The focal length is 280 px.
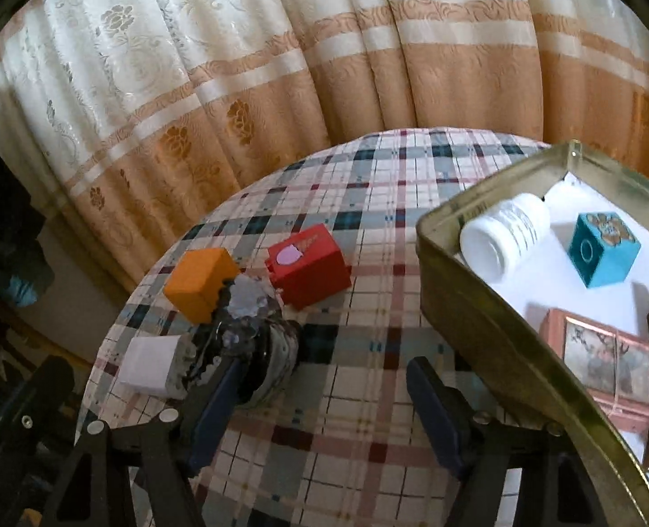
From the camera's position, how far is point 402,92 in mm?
313

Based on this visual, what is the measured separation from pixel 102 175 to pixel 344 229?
30.54 inches

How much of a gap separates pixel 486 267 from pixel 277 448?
0.457ft

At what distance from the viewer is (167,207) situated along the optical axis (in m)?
0.61

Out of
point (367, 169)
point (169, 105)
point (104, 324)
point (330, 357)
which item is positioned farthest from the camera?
point (104, 324)

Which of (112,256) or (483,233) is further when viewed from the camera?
(112,256)

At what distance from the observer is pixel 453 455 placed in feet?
0.19

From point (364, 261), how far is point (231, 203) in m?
0.18

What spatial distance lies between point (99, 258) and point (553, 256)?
1178mm

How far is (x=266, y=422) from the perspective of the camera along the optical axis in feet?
0.40

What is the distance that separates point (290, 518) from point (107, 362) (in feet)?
0.64

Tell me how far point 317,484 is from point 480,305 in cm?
10.1

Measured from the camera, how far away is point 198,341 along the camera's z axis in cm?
17.0

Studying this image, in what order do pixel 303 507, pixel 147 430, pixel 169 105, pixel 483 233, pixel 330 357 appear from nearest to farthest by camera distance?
pixel 147 430 → pixel 303 507 → pixel 483 233 → pixel 330 357 → pixel 169 105

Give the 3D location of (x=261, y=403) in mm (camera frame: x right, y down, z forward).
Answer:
(-32, 71, 125)

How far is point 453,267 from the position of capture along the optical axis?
94 millimetres

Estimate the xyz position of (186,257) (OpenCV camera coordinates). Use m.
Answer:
(-0.099, -0.006, 0.181)

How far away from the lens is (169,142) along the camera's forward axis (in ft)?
1.50

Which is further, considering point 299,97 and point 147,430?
point 299,97

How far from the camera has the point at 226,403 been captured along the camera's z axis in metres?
0.09

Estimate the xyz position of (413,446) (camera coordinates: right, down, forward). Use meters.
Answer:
(0.038, 0.077, 0.094)

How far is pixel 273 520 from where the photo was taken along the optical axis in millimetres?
81

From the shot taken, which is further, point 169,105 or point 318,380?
point 169,105
